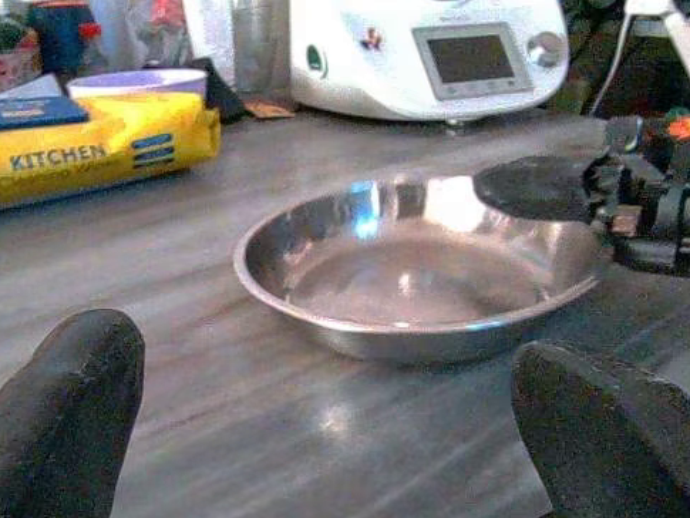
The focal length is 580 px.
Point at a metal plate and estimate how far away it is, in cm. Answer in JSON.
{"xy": [394, 272], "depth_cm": 28.2}
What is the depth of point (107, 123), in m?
0.411
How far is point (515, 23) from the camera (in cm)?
59.0
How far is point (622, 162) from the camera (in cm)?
22.7
